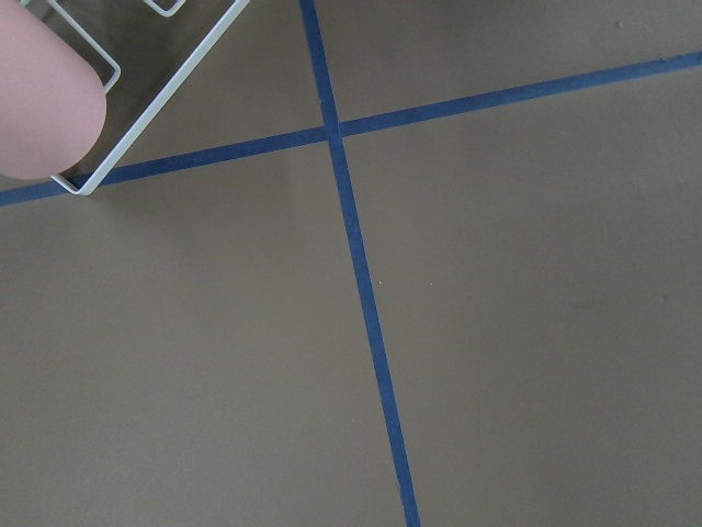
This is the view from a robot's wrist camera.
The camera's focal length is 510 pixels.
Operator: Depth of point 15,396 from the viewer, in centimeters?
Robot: About 34.8 centimeters.
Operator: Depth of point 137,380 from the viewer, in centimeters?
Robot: About 35.1 centimeters.
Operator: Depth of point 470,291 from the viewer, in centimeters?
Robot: About 35.6 centimeters.
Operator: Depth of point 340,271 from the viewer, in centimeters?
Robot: About 35.1 centimeters.
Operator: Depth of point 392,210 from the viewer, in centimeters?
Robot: About 35.0 centimeters.
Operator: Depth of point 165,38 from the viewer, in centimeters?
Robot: About 33.4 centimeters.
